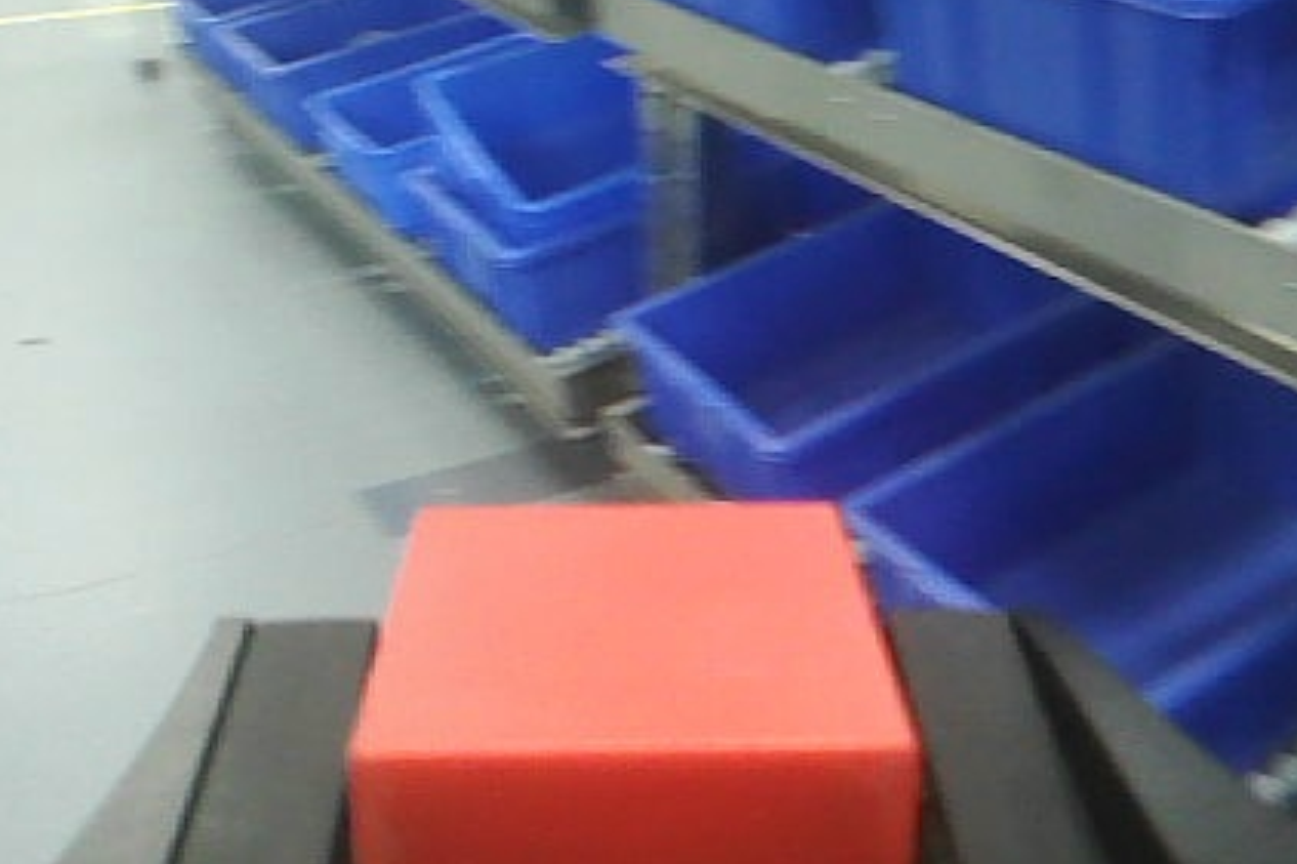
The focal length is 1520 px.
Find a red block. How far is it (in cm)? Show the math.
Pixel: (637, 757)
Opposite edges: (351, 799), (920, 799)
Span in the image = 920 - 351 = 569 px
Physical span ≈ 3.3 cm
Distance from the camera = focal length · physical span / span in the image = 1520 · 3.3 / 569 = 8.8 cm
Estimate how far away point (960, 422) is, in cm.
154.8
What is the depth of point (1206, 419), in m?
1.530
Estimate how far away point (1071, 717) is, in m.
0.096
